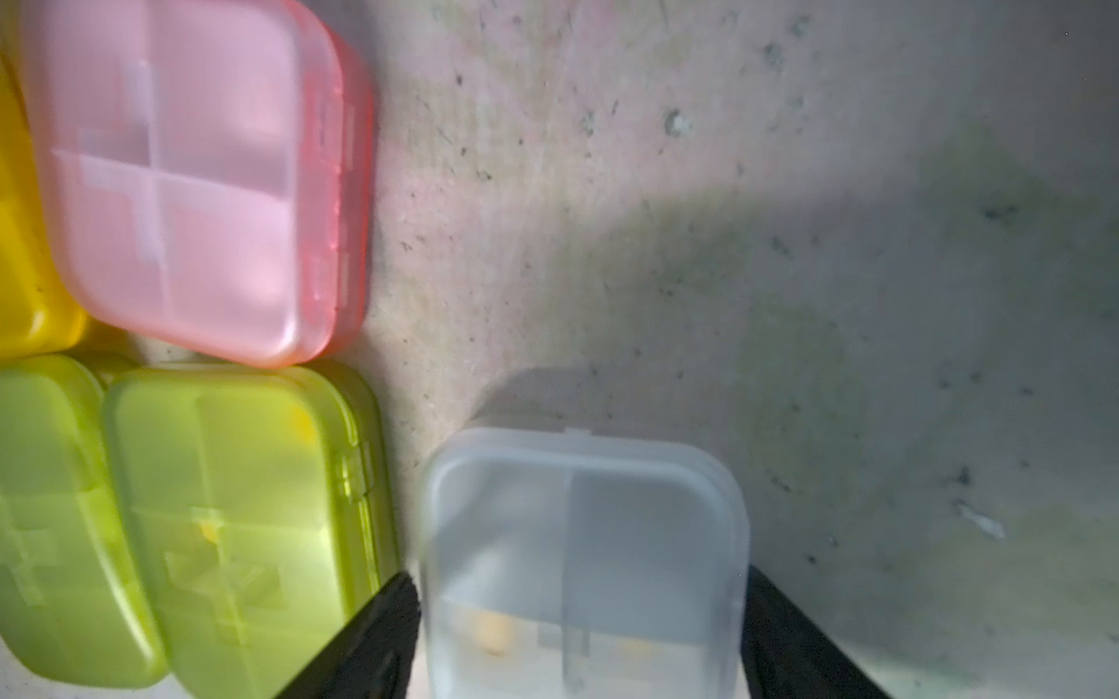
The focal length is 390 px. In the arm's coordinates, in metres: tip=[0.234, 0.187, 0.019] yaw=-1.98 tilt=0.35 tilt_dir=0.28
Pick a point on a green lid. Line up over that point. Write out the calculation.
Green lid: pixel (246, 452)
Spot straight below the gripper: (572, 559)
Offset right in the picture ≈ -0.073 m
Offset up in the picture ≈ 0.030 m
Picture right, in the arm's axes = (cos(yaw), sin(yaw)) = (cos(-1.98), sin(-1.98)) = (-0.398, -0.917)
Picture up, in the arm's axes = (-sin(yaw), cos(yaw)) = (0.917, -0.398)
Move = offset right × picture right + offset up × picture up = -0.073 × (-0.398, -0.917) + 0.030 × (0.917, -0.398) = (0.057, 0.055) m
New position = tip + move = (0.234, 0.187) + (0.057, 0.055) = (0.291, 0.242) m
Length of the move = √(0.057² + 0.055²) = 0.079 m
Lined up before moving (within 0.02 m)? 0.079 ≥ 0.02, so no
